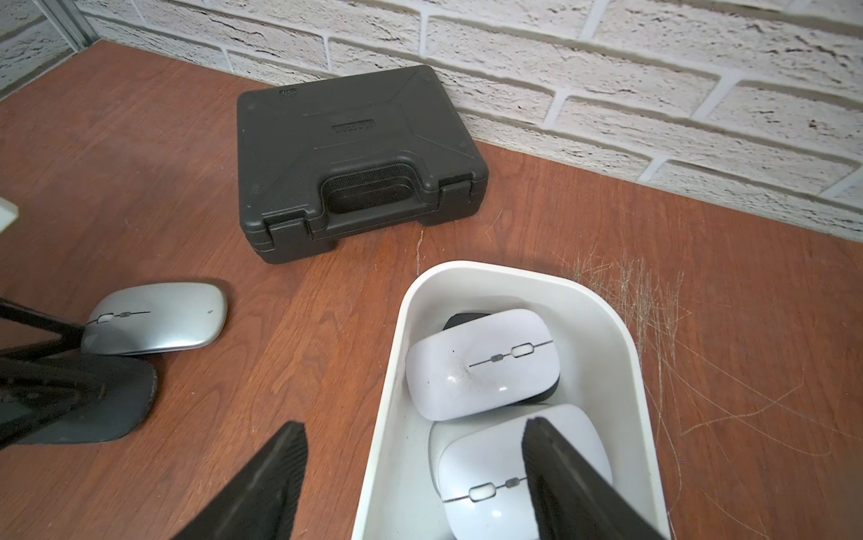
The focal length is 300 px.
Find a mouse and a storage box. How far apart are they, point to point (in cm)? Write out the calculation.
Mouse: pixel (160, 317), depth ≈ 27.6 cm
Storage box: pixel (580, 308), depth ≈ 23.7 cm
Gap across the image ≈ 36.2 cm
Depth gap = 27.6 − 23.7 = 3.9 cm
Total distance = √(gap across the image² + depth gap²) = √(36.2² + 3.9²) = 36.4 cm
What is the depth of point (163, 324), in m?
0.27
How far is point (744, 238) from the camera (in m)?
0.37
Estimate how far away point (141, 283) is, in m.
0.31
